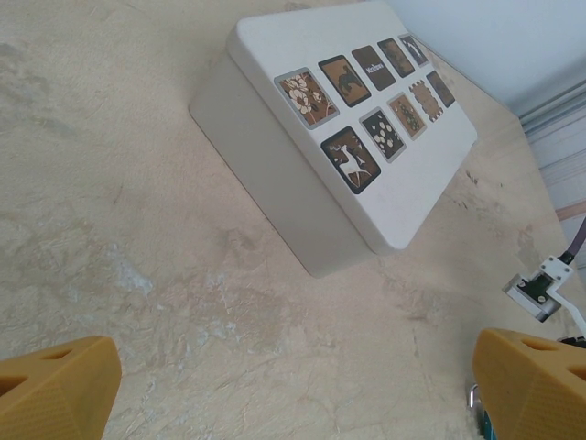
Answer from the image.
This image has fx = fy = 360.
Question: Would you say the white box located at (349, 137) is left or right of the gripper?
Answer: right

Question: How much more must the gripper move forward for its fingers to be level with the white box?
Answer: 6.6 in

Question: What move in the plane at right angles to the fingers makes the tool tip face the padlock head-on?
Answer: right by 7.1 in / down by 9.7 in

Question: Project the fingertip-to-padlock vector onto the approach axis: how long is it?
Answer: 6.2 in

